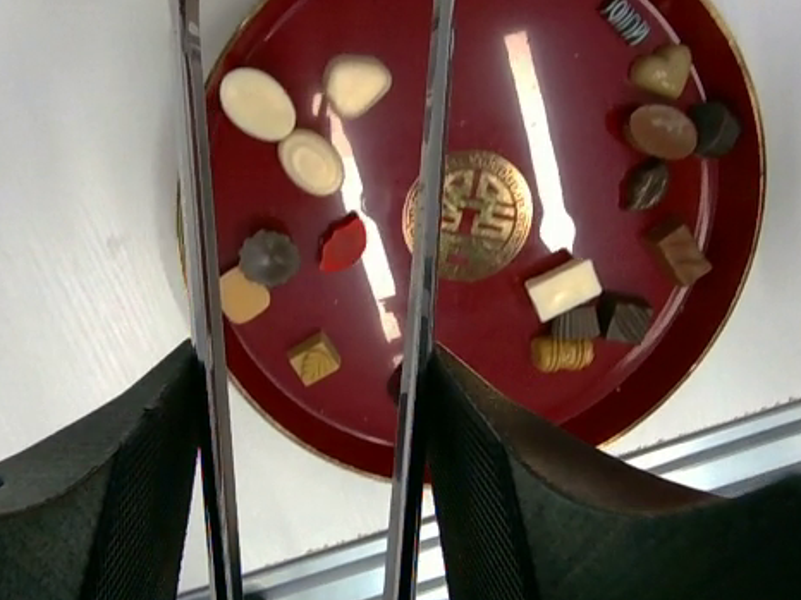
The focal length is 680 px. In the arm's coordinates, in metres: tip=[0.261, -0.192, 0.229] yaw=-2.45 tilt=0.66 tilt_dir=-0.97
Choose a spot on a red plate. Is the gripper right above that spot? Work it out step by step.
Red plate: at (540, 90)
Spot straight below the gripper: (287, 222)
Gap right in the picture ≈ 0.131 m
Gap up in the picture ≈ 0.068 m
Picture right, in the arm's axes = (cos(yaw), sin(yaw)) = (cos(-2.45), sin(-2.45)) = (-0.770, -0.638)
Picture up, in the arm's axes = (-sin(yaw), cos(yaw)) = (0.638, -0.770)
Move = gap right * picture right + gap up * picture up = 0.131 * (-0.770, -0.638) + 0.068 * (0.638, -0.770) = (-0.057, -0.136) m
Goal = tip + move = (0.261, -0.192) + (-0.057, -0.136) = (0.204, -0.328) m
Length of the move = sqrt((-0.057)^2 + (-0.136)^2) = 0.147 m
Lined up (within 0.02 m)? 0.147 >= 0.02, so no
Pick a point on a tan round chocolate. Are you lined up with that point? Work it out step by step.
Tan round chocolate: at (659, 129)
Spot straight below the gripper: (287, 222)
Gap right in the picture ≈ 0.188 m
Gap up in the picture ≈ 0.050 m
Picture right, in the arm's axes = (cos(yaw), sin(yaw)) = (cos(-2.45), sin(-2.45)) = (-0.770, -0.638)
Picture up, in the arm's axes = (-sin(yaw), cos(yaw)) = (0.638, -0.770)
Move = gap right * picture right + gap up * picture up = 0.188 * (-0.770, -0.638) + 0.050 * (0.638, -0.770) = (-0.113, -0.158) m
Goal = tip + move = (0.261, -0.192) + (-0.113, -0.158) = (0.148, -0.350) m
Length of the move = sqrt((-0.113)^2 + (-0.158)^2) = 0.194 m
Lined up (within 0.02 m)? 0.194 >= 0.02, so no
